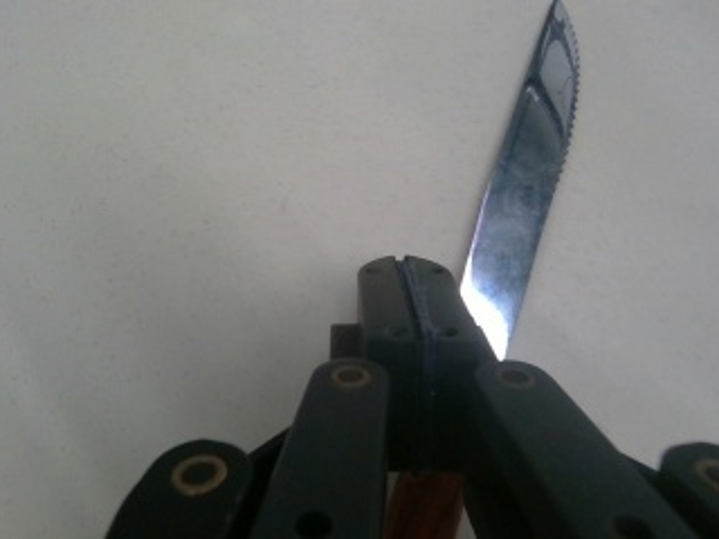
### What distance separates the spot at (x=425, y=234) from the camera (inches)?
4.6

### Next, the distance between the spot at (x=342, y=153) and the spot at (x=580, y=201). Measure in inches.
2.3

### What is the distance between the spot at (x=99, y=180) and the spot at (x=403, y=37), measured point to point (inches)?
3.5

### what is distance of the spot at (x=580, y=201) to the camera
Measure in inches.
4.6

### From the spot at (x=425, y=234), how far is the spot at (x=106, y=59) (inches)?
4.0

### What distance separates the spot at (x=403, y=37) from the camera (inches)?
5.1

